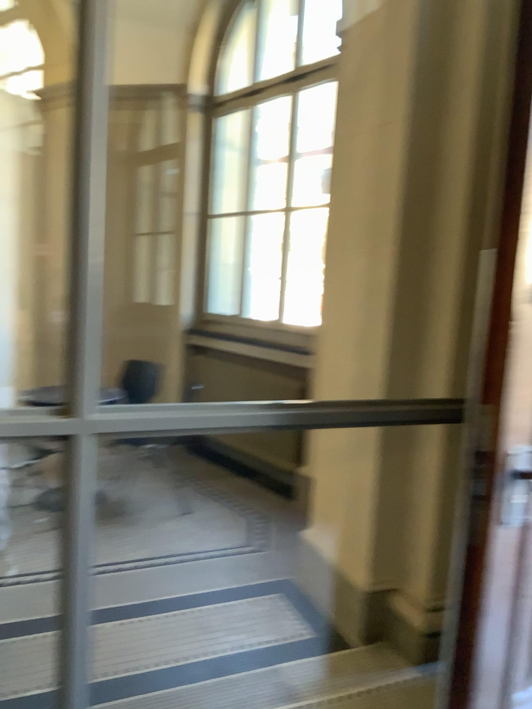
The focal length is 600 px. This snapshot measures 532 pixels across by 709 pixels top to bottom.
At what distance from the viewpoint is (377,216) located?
8.54ft

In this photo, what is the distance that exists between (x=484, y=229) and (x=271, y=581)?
197cm

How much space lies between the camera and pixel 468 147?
2.39m

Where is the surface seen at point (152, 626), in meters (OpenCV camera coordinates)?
(-0.50, 1.19, 2.60)

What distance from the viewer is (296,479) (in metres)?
4.41

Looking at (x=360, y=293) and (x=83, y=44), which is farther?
(x=360, y=293)

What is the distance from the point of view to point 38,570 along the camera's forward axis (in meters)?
2.94

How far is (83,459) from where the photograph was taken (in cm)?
147

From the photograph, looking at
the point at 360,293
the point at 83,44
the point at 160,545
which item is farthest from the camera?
the point at 160,545

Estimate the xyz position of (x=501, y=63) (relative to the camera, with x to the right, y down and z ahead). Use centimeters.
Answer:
(92, -113, 234)

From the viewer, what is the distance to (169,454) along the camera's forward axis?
16.2ft

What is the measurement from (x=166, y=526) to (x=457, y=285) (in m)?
2.23

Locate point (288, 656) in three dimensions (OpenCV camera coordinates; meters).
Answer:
(0.09, 1.25, 2.46)

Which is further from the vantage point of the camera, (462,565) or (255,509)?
(255,509)

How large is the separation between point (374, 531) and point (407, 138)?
166cm

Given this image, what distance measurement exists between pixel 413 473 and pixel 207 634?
112 cm

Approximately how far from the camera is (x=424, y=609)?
99.3 inches

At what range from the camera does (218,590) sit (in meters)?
2.93

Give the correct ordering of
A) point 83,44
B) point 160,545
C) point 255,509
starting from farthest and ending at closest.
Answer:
point 255,509 → point 160,545 → point 83,44

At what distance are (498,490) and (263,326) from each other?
10.8 feet

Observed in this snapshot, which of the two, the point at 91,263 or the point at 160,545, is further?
the point at 160,545

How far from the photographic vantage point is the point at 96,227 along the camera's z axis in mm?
1383

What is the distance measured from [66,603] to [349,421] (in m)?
0.90
